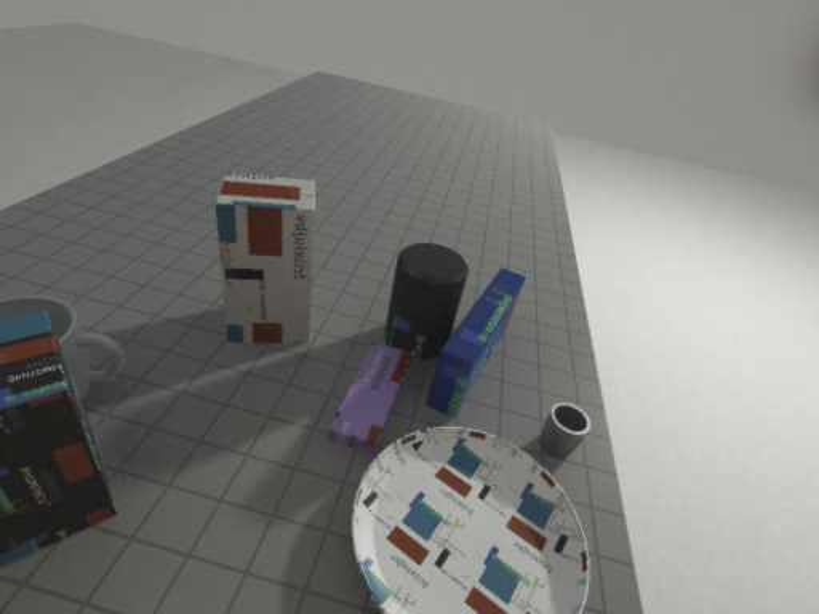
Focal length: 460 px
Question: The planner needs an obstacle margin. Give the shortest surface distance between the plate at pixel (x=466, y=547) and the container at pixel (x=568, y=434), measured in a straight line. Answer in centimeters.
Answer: 3 centimeters

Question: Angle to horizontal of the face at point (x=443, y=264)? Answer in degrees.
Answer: 0 deg

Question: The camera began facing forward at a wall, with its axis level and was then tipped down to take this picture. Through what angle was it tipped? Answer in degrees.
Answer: 37 deg

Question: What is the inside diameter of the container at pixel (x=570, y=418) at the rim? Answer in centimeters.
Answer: 3 centimeters

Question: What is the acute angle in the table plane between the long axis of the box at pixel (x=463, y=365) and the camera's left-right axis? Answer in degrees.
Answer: 63 deg

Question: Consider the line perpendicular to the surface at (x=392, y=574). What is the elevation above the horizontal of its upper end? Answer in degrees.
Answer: 89 deg

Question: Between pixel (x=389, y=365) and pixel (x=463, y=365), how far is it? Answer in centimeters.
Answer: 9 centimeters

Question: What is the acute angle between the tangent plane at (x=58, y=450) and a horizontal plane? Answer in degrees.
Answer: 90 deg

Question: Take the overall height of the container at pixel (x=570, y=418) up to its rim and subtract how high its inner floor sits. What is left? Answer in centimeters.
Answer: 4 centimeters

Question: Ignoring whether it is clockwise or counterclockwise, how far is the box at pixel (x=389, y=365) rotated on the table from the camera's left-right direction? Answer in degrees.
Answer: 76 deg

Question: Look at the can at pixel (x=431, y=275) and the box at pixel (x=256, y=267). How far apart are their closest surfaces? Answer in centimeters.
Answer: 8 centimeters

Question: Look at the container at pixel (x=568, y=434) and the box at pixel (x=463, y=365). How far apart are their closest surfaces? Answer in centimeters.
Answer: 8 centimeters

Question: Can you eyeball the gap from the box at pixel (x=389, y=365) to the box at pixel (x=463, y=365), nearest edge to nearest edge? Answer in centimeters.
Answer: 3 centimeters

